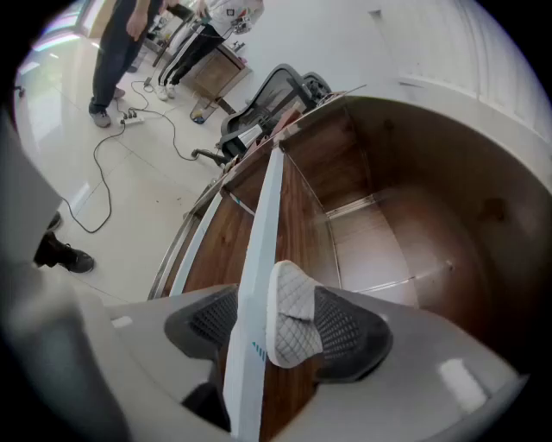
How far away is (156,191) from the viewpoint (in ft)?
2.16

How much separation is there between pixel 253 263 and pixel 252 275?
0.01 metres

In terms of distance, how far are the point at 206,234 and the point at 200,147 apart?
114.4 cm

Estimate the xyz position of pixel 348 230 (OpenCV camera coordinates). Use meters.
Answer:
(0.302, 0.042, 0.510)

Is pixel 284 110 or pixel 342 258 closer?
pixel 342 258

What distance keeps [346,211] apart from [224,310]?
608 mm

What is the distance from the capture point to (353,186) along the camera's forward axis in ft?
1.57

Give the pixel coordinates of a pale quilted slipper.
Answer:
[293,319]

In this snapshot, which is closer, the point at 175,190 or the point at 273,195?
the point at 273,195

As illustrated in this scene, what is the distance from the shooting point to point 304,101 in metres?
0.57

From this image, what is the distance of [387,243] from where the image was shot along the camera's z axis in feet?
1.22

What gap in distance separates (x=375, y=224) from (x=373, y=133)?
33.0cm

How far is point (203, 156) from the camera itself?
1062 millimetres

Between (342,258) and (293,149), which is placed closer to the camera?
(293,149)

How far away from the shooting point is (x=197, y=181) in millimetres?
934

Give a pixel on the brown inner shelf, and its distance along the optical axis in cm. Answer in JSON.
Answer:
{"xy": [379, 251], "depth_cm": 37.6}

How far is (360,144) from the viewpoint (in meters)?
0.34

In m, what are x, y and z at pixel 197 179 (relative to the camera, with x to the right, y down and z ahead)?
(-0.650, -0.335, 0.943)

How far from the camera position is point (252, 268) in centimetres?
12.6
